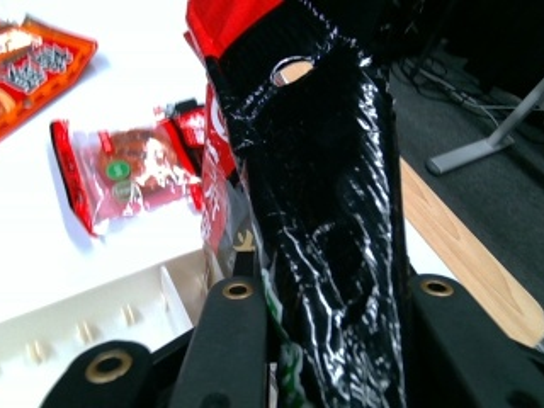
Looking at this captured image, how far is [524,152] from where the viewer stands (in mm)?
1577

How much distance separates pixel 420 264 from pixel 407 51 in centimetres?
174.6

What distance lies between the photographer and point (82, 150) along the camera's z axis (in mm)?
295

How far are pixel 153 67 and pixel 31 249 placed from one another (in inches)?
8.96

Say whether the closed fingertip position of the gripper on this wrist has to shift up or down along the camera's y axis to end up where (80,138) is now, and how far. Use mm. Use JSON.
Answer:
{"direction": "up", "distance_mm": 59}

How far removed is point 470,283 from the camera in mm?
327

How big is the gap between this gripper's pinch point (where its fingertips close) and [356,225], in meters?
0.044

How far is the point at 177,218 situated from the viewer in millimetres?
295

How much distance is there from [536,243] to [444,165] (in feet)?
1.367

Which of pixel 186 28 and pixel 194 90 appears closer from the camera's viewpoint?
pixel 194 90

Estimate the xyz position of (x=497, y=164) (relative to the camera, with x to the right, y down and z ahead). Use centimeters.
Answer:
(93.1, -16.5, 149.3)

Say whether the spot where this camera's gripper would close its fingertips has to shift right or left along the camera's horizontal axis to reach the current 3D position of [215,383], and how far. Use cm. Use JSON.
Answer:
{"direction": "left", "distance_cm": 2.0}

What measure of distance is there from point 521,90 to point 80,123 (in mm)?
2003

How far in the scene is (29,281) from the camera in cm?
24.6

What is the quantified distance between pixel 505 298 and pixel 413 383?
332 millimetres

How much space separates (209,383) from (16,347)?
204mm

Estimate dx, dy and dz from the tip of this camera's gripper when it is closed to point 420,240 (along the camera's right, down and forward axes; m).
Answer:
(0.124, 0.027, 0.220)

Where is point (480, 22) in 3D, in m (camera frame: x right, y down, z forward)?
(1.012, -0.879, 1.753)

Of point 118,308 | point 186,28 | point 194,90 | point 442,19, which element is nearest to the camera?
point 118,308

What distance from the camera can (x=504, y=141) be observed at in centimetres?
150.1

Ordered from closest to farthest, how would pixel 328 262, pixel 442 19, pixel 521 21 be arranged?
pixel 328 262 → pixel 442 19 → pixel 521 21

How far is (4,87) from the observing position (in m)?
0.329

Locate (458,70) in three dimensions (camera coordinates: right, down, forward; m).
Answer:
(0.965, -0.691, 1.878)

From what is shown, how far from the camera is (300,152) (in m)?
0.080

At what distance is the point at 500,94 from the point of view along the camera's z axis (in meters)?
1.785

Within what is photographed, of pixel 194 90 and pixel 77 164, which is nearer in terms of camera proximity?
pixel 77 164

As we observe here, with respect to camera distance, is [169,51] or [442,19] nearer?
[169,51]
